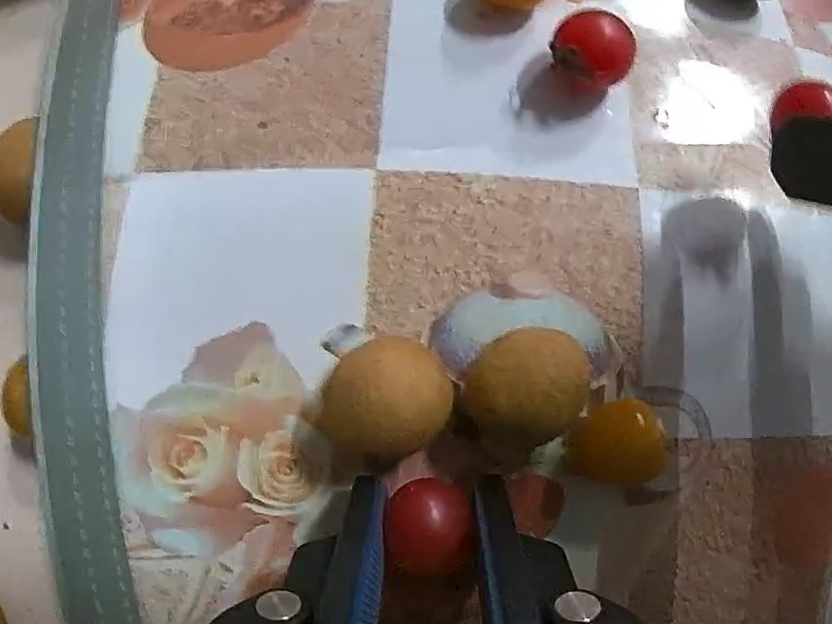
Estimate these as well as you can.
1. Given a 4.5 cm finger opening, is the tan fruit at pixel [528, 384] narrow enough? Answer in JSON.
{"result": true}
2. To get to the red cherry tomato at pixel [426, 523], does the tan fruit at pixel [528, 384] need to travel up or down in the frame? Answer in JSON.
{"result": "down"}
